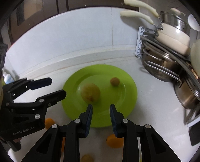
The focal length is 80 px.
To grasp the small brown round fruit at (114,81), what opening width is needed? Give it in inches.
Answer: Best guess: 1.1in.
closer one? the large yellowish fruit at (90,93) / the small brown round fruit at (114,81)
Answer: The large yellowish fruit is nearer.
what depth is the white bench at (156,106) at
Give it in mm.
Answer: Close to 181mm.
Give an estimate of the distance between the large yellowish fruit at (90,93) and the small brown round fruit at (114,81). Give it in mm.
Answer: My estimate is 85mm.
